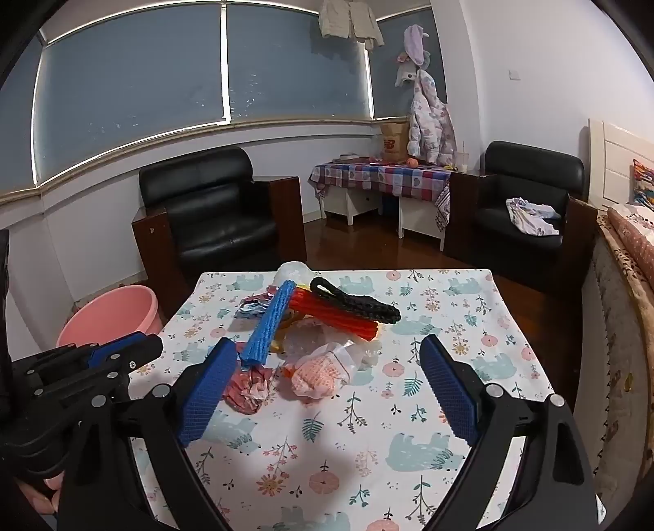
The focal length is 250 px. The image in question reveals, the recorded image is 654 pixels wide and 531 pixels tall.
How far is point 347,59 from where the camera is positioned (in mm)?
1925

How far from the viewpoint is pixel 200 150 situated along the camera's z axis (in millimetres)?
1488

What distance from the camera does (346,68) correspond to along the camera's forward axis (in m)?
1.969

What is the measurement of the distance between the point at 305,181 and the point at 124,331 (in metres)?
2.057

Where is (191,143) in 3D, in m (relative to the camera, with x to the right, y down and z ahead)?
(-0.967, -0.888, 1.424)

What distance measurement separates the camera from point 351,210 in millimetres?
2167

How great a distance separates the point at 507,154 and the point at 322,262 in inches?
61.16

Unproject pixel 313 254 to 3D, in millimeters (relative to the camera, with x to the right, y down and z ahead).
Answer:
(-98, -100, 1709)

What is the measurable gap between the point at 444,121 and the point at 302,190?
1382 mm

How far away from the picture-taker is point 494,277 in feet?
3.934

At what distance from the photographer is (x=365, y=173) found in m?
1.795

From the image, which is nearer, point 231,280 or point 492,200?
point 231,280

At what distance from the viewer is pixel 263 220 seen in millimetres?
1309

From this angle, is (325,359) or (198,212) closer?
(325,359)

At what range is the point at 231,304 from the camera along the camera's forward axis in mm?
372

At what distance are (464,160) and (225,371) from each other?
158.3cm

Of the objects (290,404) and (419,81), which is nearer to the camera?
(290,404)

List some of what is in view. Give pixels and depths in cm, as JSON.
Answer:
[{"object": "floral counter", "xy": [408, 449], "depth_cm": 16.1}]
